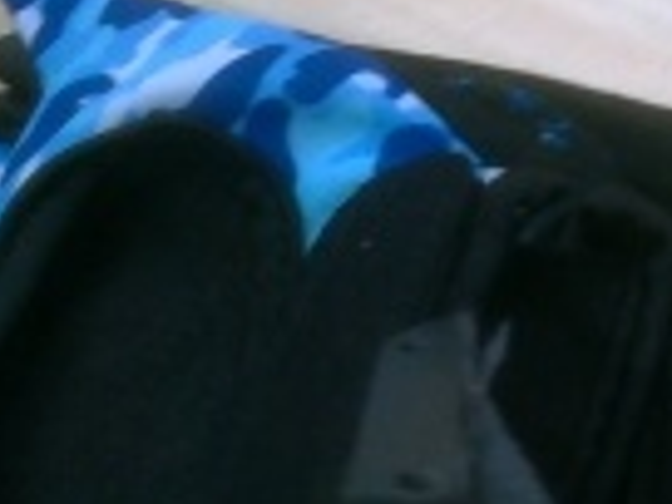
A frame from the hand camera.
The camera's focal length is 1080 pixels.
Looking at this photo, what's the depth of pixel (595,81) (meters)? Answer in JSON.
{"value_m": 0.137}
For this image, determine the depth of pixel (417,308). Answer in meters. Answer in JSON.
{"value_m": 0.096}
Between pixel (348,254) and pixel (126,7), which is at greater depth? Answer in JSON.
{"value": "pixel (126,7)"}
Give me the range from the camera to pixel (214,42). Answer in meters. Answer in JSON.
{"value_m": 0.116}
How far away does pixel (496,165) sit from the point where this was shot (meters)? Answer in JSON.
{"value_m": 0.105}
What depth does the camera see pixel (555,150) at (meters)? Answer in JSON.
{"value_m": 0.105}
